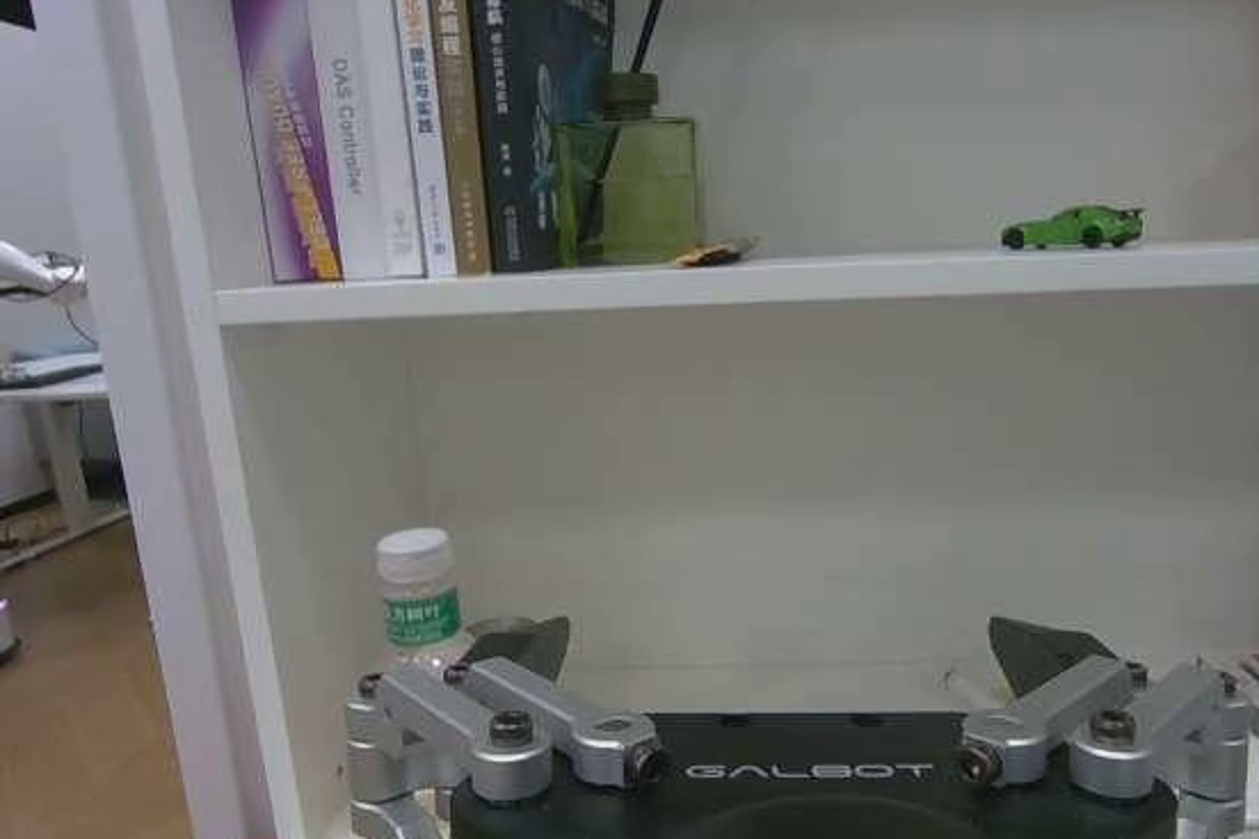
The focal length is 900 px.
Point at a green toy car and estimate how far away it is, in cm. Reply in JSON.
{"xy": [1075, 225], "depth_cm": 52.4}
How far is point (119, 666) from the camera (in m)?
2.51
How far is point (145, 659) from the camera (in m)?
2.51
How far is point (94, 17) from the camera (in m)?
0.68
